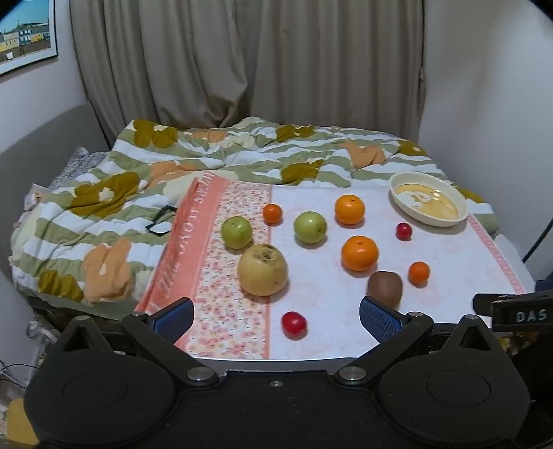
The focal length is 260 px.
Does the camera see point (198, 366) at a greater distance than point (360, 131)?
No
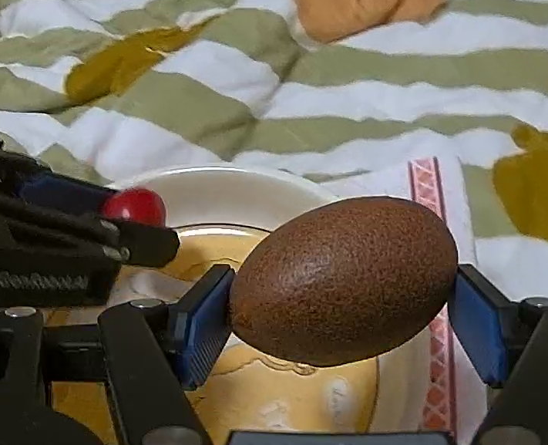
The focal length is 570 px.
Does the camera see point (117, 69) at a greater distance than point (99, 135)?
Yes
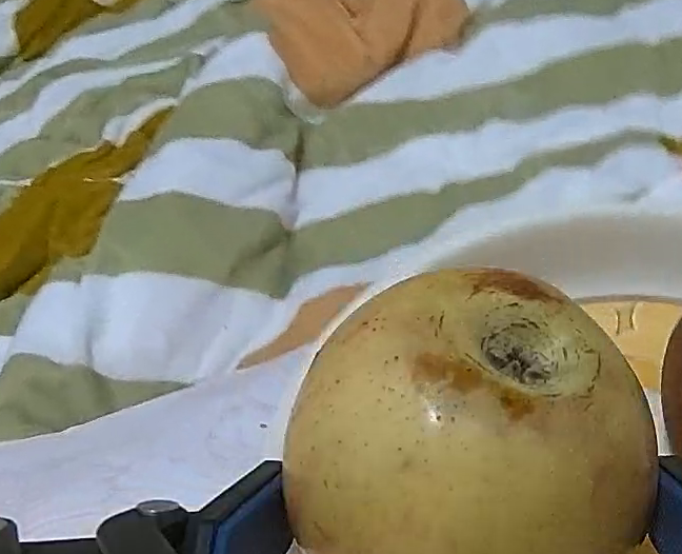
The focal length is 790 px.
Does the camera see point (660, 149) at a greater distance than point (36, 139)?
No
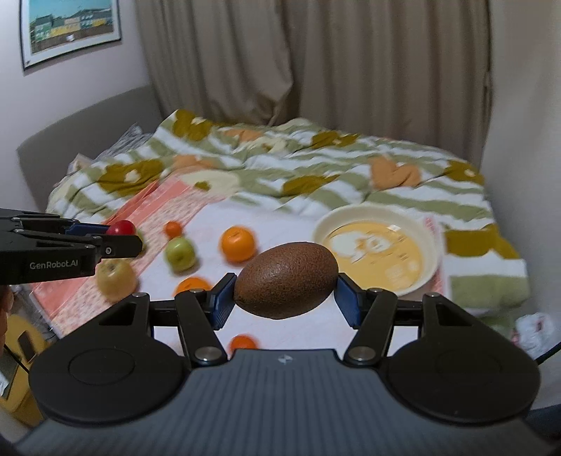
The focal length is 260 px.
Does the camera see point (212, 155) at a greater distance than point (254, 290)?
Yes
